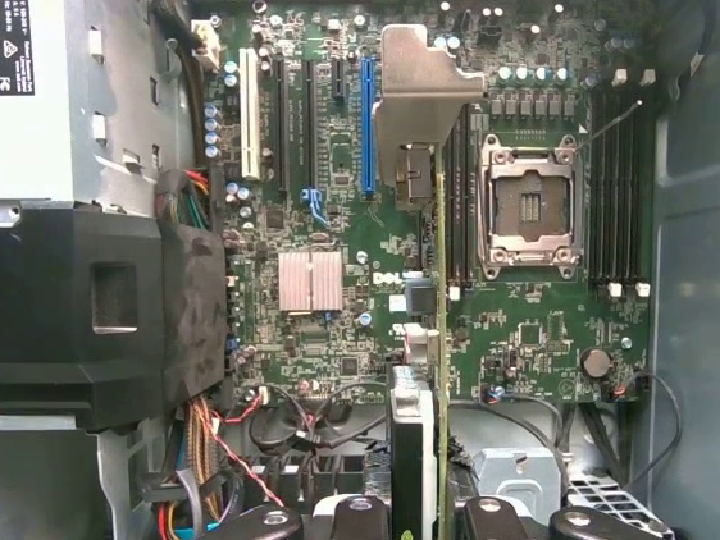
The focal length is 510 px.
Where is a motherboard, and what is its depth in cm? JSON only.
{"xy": [545, 242], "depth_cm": 36.1}
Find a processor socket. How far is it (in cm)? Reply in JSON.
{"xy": [528, 204], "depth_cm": 36.1}
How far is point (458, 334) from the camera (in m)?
0.369
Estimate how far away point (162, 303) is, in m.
0.249
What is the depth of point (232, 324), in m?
0.360
